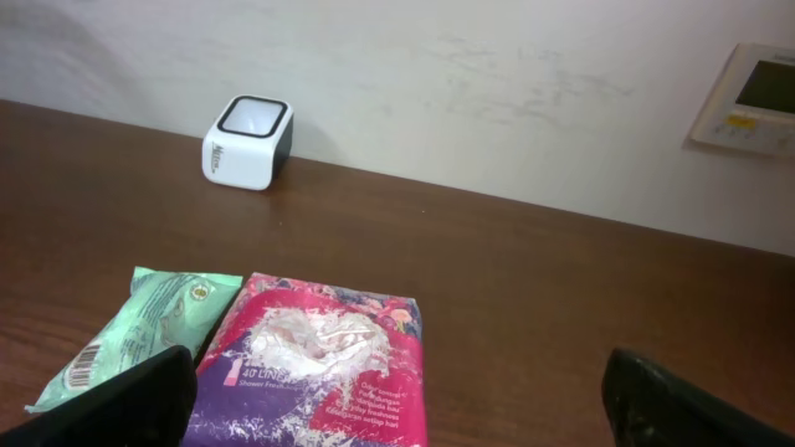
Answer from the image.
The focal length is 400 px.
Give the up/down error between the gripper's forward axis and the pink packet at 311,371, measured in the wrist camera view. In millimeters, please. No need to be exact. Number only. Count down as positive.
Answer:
94
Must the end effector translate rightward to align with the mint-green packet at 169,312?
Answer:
No.
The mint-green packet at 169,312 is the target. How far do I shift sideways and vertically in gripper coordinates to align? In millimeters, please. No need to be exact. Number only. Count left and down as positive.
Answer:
150, 94
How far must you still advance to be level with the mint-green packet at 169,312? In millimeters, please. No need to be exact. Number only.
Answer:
145
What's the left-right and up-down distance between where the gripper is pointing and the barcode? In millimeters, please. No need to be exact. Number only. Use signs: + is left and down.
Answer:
181, 105
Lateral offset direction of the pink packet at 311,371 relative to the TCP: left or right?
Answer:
left
